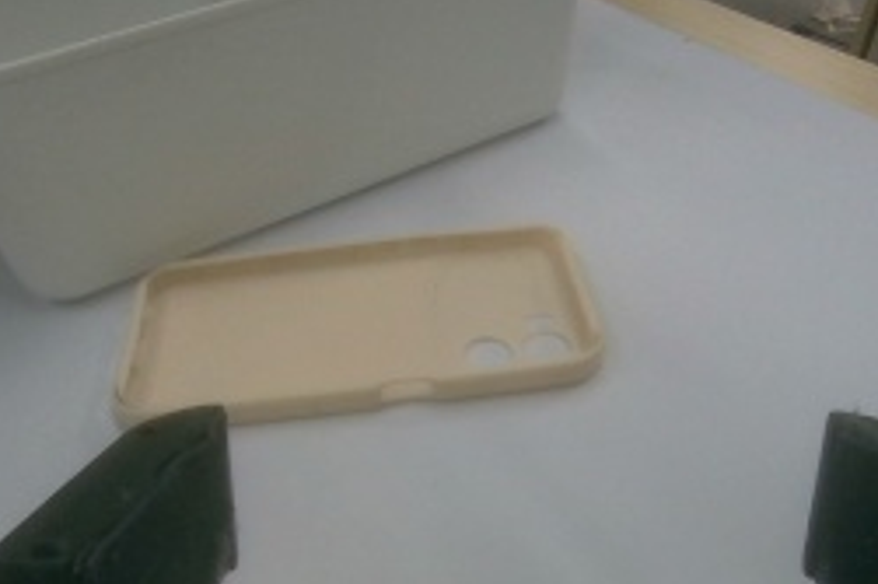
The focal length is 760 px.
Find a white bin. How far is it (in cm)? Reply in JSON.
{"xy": [145, 134], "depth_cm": 26.9}
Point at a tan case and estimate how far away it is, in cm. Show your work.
Location: (358, 326)
Edge pixels: (125, 355), (594, 299)
Size in the image = √((594 − 125)² + (355 − 299)²) = 472 px
Real size ≈ 17.2 cm
Distance from the camera = focal length × real size / size in the image = 760 × 17.2 / 472 = 27.7 cm
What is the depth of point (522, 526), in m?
0.224
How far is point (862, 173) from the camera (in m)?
0.343
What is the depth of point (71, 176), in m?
0.264
